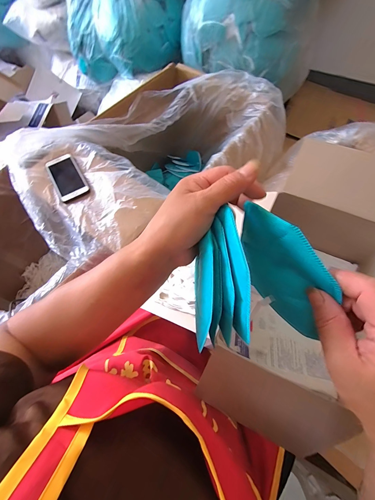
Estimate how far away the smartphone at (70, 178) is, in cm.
64.2
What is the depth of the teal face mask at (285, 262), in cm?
23.5
